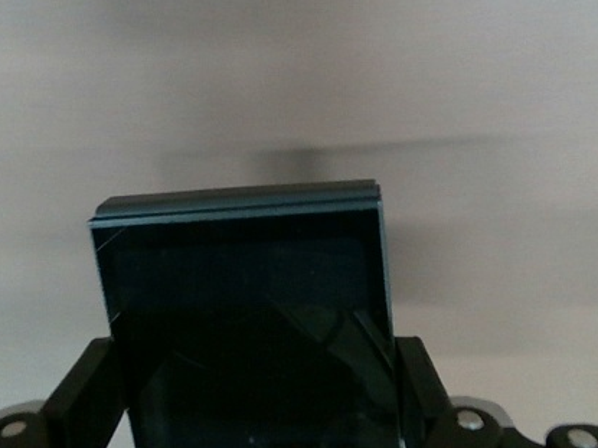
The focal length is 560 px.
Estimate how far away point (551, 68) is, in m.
0.160
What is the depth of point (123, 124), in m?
0.185
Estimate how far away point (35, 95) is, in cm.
18.5
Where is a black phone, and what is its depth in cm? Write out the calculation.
Position in the image: (248, 294)
Opposite edges: (120, 355), (392, 335)
Span in pixels = sqrt((392 - 120)^2 + (355 - 335)^2) = 273 px
Real span: about 6.5 cm
Distance = focal length * real span / span in pixels = 560 * 6.5 / 273 = 13.3 cm
